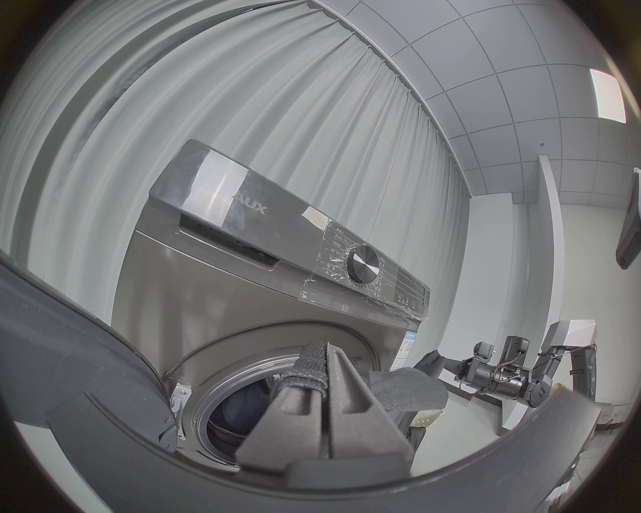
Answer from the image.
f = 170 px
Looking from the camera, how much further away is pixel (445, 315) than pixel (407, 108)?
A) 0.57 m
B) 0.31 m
A) 0.57 m

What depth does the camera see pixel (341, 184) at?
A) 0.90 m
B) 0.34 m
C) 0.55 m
A) 0.90 m

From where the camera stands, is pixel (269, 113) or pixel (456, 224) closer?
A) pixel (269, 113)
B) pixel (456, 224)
A) pixel (269, 113)

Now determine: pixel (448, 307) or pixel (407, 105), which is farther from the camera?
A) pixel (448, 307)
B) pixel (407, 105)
A) pixel (448, 307)

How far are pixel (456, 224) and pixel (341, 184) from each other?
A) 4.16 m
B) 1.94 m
B) 1.94 m

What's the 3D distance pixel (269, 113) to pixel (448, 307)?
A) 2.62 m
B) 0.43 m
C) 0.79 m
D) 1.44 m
A) 2.62 m

